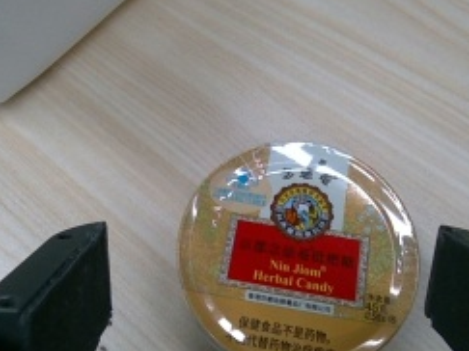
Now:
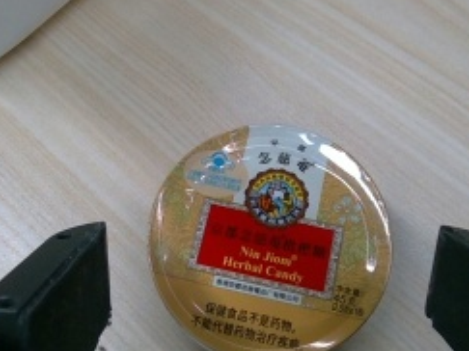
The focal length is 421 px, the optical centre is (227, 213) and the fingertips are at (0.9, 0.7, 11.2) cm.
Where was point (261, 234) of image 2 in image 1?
[289, 247]
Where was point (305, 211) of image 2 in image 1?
[331, 222]
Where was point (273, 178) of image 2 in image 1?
[297, 192]
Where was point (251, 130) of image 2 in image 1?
[273, 147]
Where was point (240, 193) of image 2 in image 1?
[266, 208]
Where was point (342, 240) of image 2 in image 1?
[369, 249]
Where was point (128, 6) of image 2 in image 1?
[142, 38]
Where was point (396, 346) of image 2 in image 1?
out of view
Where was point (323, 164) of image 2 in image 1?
[345, 177]
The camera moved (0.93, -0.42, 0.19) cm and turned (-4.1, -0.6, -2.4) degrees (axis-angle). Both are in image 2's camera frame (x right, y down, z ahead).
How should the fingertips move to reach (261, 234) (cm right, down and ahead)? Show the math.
In image 1: (289, 247)
Lens distortion: small
Without the rotation = (289, 247) rotated by (4.1, 0.6, 2.4) degrees = (292, 219)
Parallax in x = 292 - 261 = 31 px
Pixels from centre = 292 - 227 = 65 px
Depth = (focal length · move right - pixels from centre · move ahead) / parallax = (421 · 0.93 - 65 · 0.19) / 31 = (391.53 - 12.35) / 31 = 379.18 / 31 = 12.2 cm
Right of the camera = (x - centre x) · depth / focal length = (261 - 227) · 12.2 / 421 = 1.0 cm
Down from the camera = (y - centre y) · depth / focal length = (234 - 213) · 12.2 / 421 = 0.6 cm
From the fingertips = (right, down, depth) - fingertips = (1.0, 0.6, 12.2) - (0.9, 0.7, 11.2) = (0.1, -0.1, 1.0) cm
Between the fingers? maybe
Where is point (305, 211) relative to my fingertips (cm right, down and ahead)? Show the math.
In image 1: (331, 222)
Lens distortion: small
Without the rotation = (331, 222) rotated by (4.1, 0.6, 2.4) degrees = (336, 196)
Parallax in x = 336 - 305 = 31 px
Pixels from centre = 336 - 227 = 109 px
Depth = (focal length · move right - pixels from centre · move ahead) / parallax = (421 · 0.93 - 109 · 0.19) / 31 = (391.53 - 20.71) / 31 = 370.82 / 31 = 12.0 cm
Right of the camera = (x - centre x) · depth / focal length = (305 - 227) · 12.0 / 421 = 2.2 cm
Down from the camera = (y - centre y) · depth / focal length = (211 - 213) · 12.0 / 421 = -0.1 cm
From the fingertips = (right, down, depth) - fingertips = (2.2, -0.1, 12.0) - (0.9, 0.7, 11.2) = (1.3, -0.8, 0.8) cm
Between the fingers? maybe
